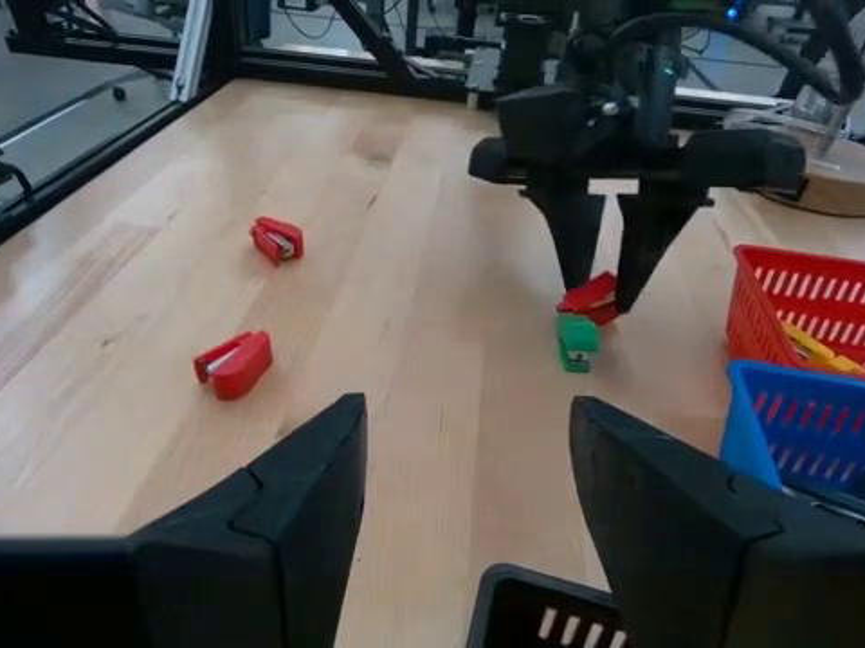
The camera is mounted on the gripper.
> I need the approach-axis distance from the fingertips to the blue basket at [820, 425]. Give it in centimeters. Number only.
12.9
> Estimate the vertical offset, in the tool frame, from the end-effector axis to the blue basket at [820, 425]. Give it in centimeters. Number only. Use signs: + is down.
7.8
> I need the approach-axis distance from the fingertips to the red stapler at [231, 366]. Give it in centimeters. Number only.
16.5
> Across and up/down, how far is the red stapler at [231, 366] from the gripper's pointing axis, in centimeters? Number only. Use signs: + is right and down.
[-10.3, 6.5]
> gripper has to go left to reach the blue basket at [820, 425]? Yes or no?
No
